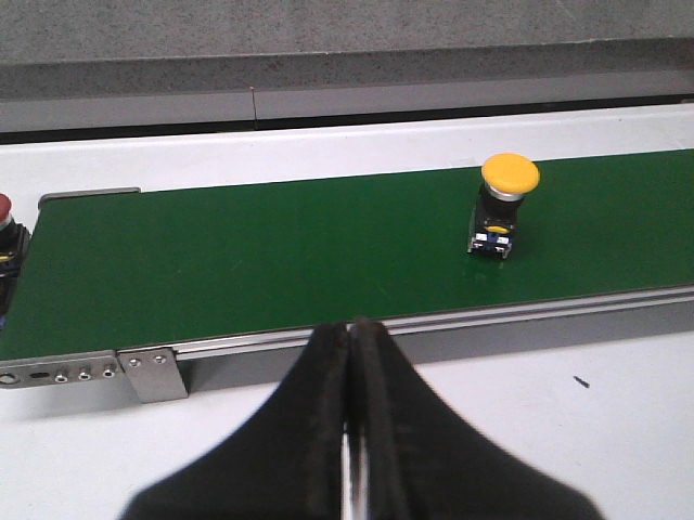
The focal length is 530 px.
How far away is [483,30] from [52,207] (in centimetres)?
45.7

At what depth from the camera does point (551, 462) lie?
0.371 metres

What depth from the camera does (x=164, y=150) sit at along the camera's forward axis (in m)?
0.576

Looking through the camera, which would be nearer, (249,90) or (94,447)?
(94,447)

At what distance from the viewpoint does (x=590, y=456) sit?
1.228ft

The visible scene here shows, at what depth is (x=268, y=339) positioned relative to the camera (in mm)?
356

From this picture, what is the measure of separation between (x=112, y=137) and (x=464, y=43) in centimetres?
39.5

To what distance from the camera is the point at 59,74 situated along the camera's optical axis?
520mm

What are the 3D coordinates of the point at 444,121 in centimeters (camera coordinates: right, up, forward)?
(11.4, 13.5, 62.9)

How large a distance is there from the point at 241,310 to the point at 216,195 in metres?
0.118

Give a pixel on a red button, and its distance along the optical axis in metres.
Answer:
(1, 216), 0.409 metres

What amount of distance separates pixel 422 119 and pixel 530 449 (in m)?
0.391

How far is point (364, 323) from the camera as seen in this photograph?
0.373 ft

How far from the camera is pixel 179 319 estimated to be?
1.168 ft

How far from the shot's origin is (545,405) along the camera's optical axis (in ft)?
1.309

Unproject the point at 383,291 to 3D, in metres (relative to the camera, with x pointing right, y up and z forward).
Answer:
(0.025, -0.040, 0.377)

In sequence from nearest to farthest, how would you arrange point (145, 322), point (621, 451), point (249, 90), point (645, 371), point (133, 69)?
1. point (145, 322)
2. point (621, 451)
3. point (645, 371)
4. point (133, 69)
5. point (249, 90)

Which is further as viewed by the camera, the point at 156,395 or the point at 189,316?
the point at 156,395
